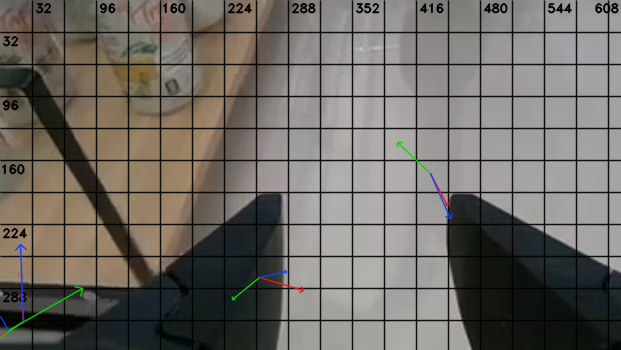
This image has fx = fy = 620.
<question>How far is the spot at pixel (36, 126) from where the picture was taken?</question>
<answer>I'd estimate 42.9 cm.</answer>
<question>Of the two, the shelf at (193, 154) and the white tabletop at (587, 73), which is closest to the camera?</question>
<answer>It looks like the shelf is nearer.</answer>
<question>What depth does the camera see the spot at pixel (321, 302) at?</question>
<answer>Approximately 34.9 cm.</answer>
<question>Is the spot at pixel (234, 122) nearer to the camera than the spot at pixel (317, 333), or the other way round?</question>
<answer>The spot at pixel (317, 333) is closer.</answer>
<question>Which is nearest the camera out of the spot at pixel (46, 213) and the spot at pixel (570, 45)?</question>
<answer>The spot at pixel (46, 213) is nearer.</answer>
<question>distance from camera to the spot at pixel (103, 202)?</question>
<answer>Its depth is about 26.6 cm.</answer>
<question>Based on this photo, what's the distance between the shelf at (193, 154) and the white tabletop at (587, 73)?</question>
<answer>Somewhere around 28.8 cm.</answer>
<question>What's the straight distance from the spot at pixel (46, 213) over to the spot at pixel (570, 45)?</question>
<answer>It's about 39.3 cm.</answer>
